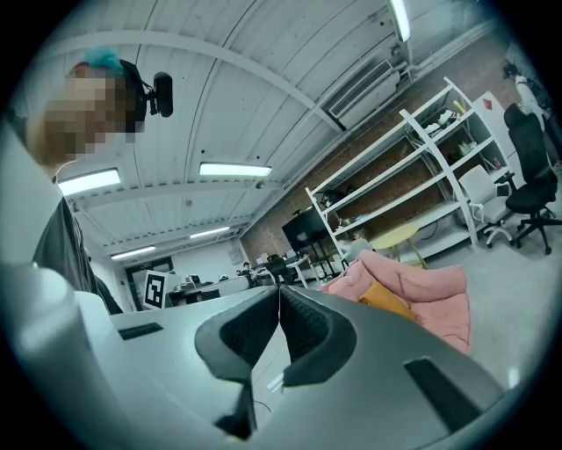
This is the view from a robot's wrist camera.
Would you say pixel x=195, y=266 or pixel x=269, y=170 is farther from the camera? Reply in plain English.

Of pixel x=195, y=266 and pixel x=269, y=170, the camera is farther from pixel x=195, y=266.

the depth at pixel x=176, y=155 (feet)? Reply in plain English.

Measured from the camera, pixel x=176, y=155 is 4.9 ft away.

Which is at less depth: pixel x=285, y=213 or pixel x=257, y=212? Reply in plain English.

Weighing pixel x=285, y=213 against pixel x=257, y=212 for camera distance, the nearer is pixel x=285, y=213.

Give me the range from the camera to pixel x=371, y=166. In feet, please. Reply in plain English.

In this image, the depth of pixel x=371, y=166 is roughly 7.0 ft.

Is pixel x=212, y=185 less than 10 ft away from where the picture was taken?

yes

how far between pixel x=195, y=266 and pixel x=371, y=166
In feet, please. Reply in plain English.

Going straight from pixel x=195, y=266 to pixel x=371, y=166 covers 20.1 ft.

